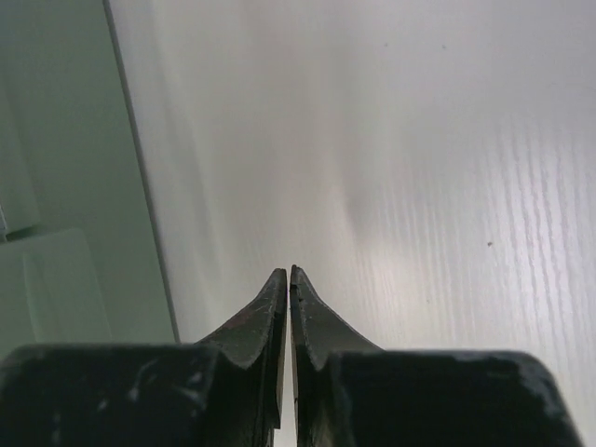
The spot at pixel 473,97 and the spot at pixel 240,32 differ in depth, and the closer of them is the spot at pixel 473,97.
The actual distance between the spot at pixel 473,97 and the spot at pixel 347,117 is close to 0.064 metres.
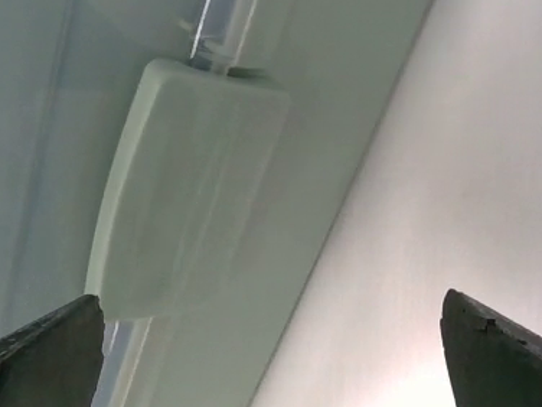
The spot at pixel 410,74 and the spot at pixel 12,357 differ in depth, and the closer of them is the spot at pixel 12,357.
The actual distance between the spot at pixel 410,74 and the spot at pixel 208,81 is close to 0.112 metres.
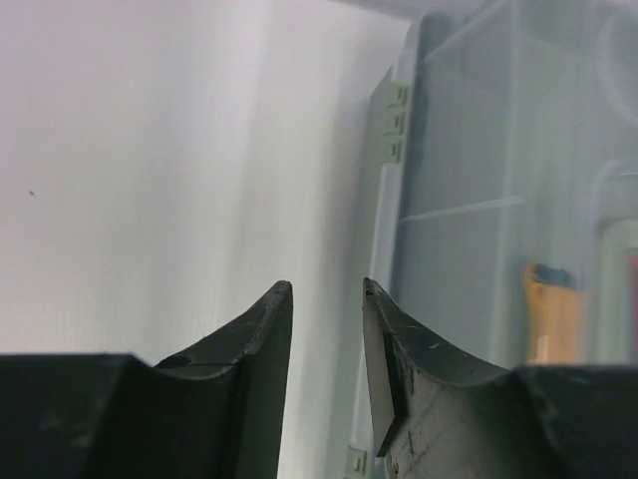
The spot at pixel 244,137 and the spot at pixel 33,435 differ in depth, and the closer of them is the spot at pixel 33,435.
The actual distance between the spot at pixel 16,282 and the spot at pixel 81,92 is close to 0.153 metres.
